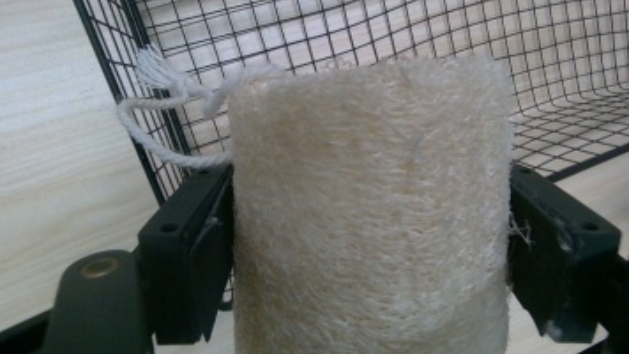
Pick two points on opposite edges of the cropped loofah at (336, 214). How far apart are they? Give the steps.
Real span ≈ 5.5 cm
Edges: (235, 214), (507, 214)
Span in the image = 507 − 235 = 272 px
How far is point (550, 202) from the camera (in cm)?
7.6
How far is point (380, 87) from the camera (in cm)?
6.2
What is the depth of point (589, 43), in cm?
27.0
